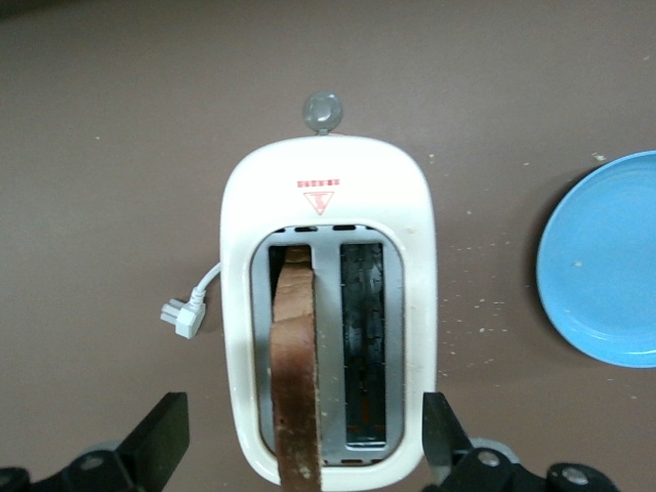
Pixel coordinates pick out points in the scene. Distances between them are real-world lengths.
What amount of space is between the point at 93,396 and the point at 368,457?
0.329 metres

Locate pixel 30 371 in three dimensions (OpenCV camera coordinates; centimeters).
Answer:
(-32.2, 12.9, 42.0)

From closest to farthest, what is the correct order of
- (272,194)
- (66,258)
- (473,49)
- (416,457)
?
(272,194) → (416,457) → (473,49) → (66,258)

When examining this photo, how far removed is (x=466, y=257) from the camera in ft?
1.262

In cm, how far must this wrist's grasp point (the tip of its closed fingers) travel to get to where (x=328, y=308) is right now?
7.7

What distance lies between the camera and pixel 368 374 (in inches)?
9.59

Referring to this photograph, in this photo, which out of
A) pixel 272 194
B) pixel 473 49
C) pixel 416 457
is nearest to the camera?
pixel 272 194

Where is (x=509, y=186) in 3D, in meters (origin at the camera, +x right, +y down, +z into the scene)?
(0.169, -0.061, 0.373)

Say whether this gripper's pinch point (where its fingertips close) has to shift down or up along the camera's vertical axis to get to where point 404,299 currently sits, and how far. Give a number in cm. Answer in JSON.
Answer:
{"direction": "up", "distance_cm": 3.4}

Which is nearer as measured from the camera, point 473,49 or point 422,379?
point 422,379

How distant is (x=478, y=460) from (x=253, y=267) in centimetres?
16.0

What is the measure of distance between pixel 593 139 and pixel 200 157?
37.0 cm

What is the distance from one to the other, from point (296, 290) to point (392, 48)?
0.268 meters

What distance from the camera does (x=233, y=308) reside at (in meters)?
0.234

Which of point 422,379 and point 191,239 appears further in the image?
point 191,239

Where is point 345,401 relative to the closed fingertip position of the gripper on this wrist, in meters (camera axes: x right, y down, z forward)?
(0.019, 0.031, 0.081)

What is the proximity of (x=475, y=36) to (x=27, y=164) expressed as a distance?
44.5 cm

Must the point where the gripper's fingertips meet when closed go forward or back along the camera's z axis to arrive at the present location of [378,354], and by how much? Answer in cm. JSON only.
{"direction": "forward", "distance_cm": 7.8}

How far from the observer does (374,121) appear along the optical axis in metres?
0.370

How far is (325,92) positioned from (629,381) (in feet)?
1.361

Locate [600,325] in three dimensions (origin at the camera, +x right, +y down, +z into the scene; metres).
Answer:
(0.260, 0.073, 0.381)

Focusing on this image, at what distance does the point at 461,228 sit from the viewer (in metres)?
0.381

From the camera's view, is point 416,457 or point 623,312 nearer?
point 416,457

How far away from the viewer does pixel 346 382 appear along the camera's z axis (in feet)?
0.800

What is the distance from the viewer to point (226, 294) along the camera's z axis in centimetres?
23.5

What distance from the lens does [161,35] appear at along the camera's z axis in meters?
0.367

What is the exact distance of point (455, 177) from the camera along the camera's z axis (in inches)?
14.74
